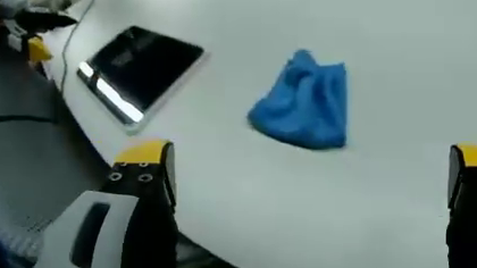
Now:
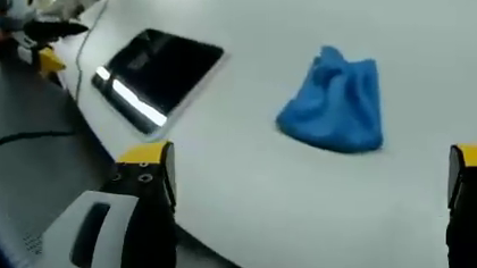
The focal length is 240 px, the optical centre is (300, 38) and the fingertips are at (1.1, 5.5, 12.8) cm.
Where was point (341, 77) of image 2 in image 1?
[309, 78]
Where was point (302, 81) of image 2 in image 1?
[274, 81]
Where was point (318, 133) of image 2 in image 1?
[286, 129]
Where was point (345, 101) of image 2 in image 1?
[312, 101]
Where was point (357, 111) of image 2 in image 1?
[323, 110]
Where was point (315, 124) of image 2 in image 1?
[284, 121]
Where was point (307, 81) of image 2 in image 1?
[279, 81]
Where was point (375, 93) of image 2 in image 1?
[342, 94]
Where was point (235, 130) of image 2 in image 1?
[210, 124]
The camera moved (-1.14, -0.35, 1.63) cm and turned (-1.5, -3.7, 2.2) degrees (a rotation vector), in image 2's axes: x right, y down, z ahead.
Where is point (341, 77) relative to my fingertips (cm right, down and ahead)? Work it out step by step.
Match in image 1: (309, 78)
Lens distortion: too large to triangulate
Depth by eye: about 22.7 cm
Right of the camera = (x - centre x) * depth / focal length = (341 - 300) * 22.7 / 240 = 3.9 cm
Down from the camera = (y - centre y) * depth / focal length = (77 - 38) * 22.7 / 240 = 3.7 cm
From the fingertips = (right, down, depth) - fingertips = (3.9, 3.7, 22.7) - (1.1, 5.5, 12.8) = (2.8, -1.8, 9.9) cm
Between the fingers? no
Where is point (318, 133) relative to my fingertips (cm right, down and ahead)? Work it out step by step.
Match in image 1: (286, 129)
Lens distortion: too large to triangulate
Depth by eye: about 19.0 cm
Right of the camera: about 1.5 cm
Down from the camera: about 7.9 cm
From the fingertips = (right, down, depth) - fingertips = (1.5, 7.9, 19.0) - (1.1, 5.5, 12.8) = (0.4, 2.4, 6.2) cm
Between the fingers? no
